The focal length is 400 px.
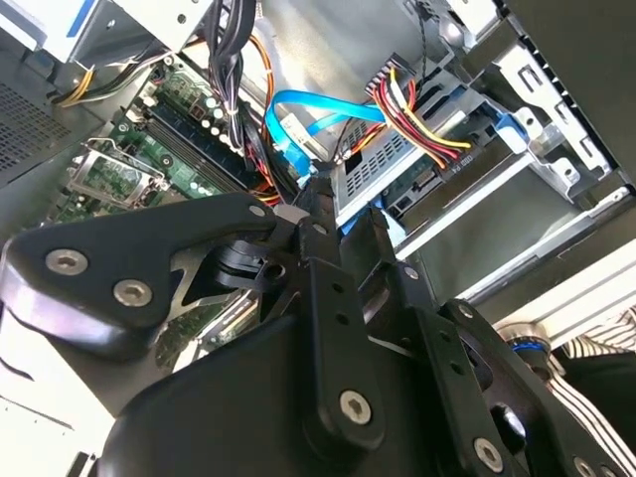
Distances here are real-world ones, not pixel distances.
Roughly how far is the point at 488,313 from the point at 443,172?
0.291 ft

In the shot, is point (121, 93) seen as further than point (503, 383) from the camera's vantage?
Yes

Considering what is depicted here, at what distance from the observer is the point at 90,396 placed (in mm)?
61

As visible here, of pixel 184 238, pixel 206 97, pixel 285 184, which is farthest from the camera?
pixel 206 97

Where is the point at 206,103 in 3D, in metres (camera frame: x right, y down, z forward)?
(-0.089, -0.107, 0.317)

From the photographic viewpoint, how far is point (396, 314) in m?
0.104

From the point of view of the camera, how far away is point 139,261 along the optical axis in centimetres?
7.5

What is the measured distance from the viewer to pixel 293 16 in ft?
0.985

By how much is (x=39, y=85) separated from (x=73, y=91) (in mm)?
41

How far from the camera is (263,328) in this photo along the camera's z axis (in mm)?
79

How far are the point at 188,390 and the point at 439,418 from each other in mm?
45

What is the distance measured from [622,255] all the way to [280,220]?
0.447 metres

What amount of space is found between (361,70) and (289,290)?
0.881 ft

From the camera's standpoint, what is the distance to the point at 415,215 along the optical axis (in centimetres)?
21.7

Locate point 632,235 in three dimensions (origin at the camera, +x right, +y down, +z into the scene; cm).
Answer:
(15.8, -0.1, 19.5)

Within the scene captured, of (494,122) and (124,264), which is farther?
(494,122)

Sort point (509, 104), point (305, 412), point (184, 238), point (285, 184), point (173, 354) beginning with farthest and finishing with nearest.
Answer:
point (173, 354) > point (285, 184) > point (509, 104) > point (184, 238) > point (305, 412)

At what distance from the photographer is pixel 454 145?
0.190m

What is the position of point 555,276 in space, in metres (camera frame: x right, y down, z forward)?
(0.128, 0.021, 0.210)

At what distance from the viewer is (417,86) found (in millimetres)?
265

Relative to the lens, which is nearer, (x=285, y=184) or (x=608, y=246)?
(x=608, y=246)

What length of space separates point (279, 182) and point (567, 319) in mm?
394

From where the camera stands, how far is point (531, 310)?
1.494 ft
